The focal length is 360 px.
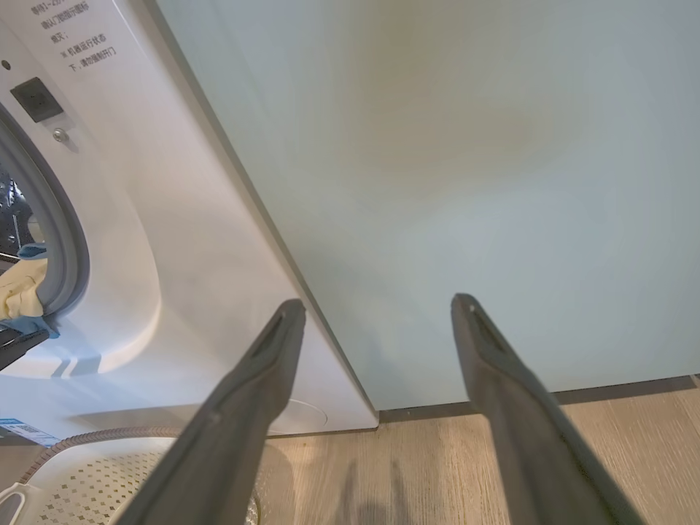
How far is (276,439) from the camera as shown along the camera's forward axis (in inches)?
21.57

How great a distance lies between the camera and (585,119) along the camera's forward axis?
18.5 centimetres

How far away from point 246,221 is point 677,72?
0.874 ft

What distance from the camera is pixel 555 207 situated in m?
0.225

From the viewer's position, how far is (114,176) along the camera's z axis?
10.15 inches

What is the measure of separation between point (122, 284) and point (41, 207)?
0.090 meters

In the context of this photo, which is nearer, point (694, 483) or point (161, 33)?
point (161, 33)

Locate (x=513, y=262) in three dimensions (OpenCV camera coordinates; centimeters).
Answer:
(12.5, 0.1, 26.1)

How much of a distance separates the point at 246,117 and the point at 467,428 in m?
0.466

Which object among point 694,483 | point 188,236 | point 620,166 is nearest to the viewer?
point 620,166

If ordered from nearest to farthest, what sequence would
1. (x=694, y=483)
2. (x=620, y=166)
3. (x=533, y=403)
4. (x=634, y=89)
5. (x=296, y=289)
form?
(x=533, y=403), (x=634, y=89), (x=620, y=166), (x=296, y=289), (x=694, y=483)

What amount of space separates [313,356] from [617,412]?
403 mm

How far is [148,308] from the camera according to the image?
1.162 feet

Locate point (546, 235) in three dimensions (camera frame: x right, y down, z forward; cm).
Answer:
(14.1, -1.9, 24.1)

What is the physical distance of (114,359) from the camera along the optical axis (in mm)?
410

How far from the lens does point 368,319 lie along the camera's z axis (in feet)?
1.047

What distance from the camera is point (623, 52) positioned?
0.529 feet

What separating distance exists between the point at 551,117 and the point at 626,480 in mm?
439

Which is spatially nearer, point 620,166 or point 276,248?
point 620,166

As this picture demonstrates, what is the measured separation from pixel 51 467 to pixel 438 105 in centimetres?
62.6

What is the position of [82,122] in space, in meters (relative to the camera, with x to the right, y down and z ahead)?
(-0.168, -0.088, 0.232)

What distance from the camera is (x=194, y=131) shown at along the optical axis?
212mm

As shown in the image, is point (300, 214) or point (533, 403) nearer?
point (533, 403)
